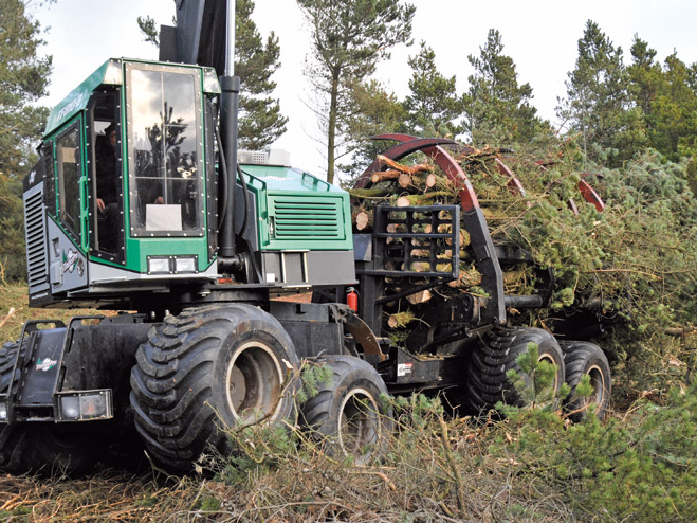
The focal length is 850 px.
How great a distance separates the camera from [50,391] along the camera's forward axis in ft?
19.6

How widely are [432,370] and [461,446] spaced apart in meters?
2.81

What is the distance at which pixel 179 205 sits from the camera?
616 centimetres

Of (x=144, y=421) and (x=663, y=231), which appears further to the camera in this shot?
(x=663, y=231)

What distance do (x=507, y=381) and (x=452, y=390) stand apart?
3.11 ft

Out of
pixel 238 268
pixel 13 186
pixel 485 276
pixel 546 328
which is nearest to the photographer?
pixel 238 268

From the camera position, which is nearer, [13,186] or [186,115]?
[186,115]

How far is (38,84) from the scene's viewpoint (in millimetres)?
27090

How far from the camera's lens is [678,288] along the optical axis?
967 centimetres

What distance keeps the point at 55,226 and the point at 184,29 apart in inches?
81.2

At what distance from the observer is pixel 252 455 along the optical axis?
16.8ft

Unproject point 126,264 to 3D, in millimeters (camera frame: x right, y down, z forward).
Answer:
(-1524, 19, 5912)

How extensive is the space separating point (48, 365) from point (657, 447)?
4.21 m

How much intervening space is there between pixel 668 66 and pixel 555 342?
33757mm

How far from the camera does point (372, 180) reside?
896 cm

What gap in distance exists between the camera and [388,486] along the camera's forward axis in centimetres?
471

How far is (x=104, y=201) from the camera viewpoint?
6071mm

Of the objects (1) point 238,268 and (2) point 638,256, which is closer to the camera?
(1) point 238,268

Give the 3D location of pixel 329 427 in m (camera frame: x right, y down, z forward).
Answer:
(-0.14, 1.22, 6.25)

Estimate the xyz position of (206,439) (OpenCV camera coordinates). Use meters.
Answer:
(-0.89, 1.12, 5.37)

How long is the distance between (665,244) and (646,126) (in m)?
21.0

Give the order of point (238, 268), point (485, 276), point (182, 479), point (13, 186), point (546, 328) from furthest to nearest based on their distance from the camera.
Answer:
point (13, 186) → point (546, 328) → point (485, 276) → point (238, 268) → point (182, 479)

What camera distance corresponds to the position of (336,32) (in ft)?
83.4
